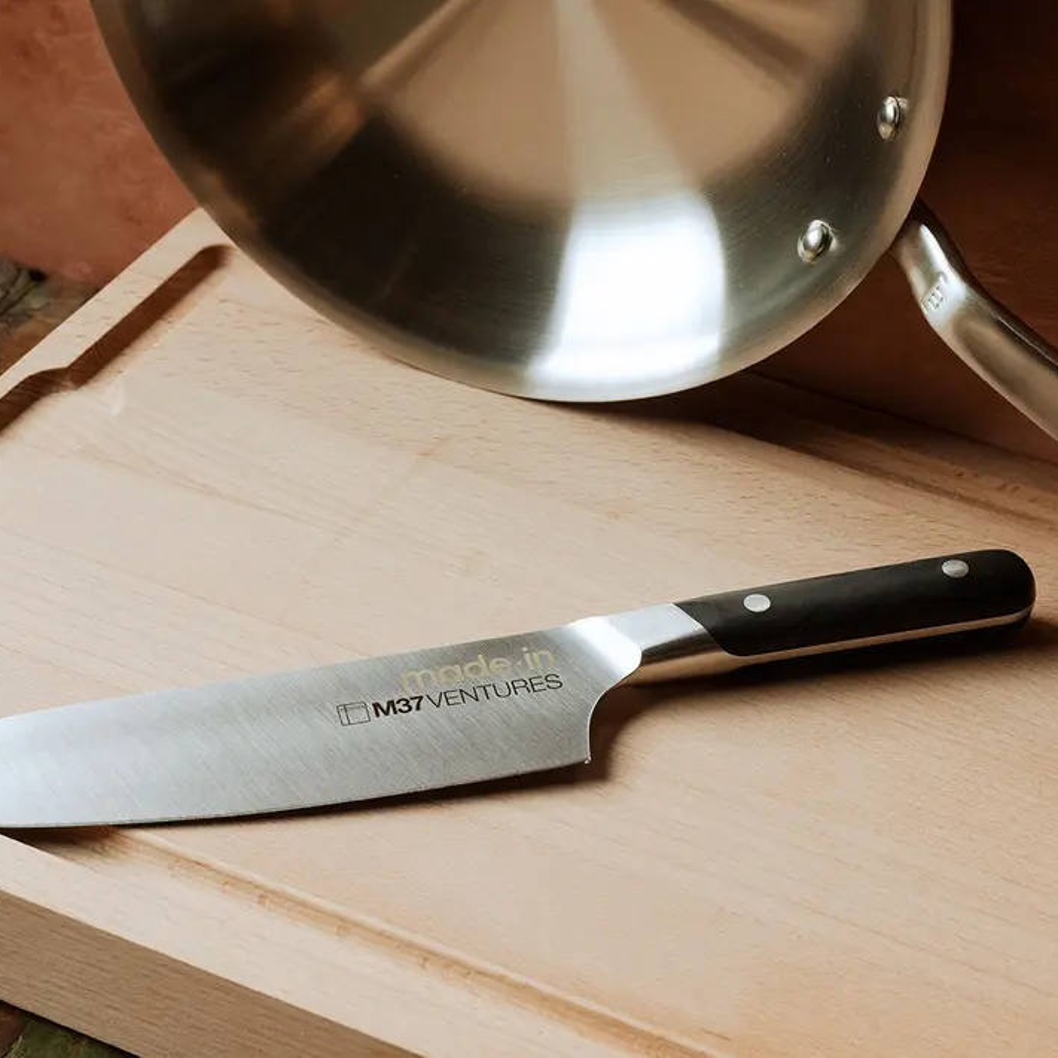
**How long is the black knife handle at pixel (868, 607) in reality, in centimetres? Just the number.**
9.0

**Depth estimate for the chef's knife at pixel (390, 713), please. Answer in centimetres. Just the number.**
72.4

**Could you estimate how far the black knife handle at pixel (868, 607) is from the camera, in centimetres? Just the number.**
74.2

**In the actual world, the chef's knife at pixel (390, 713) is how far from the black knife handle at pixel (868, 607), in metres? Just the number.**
0.130

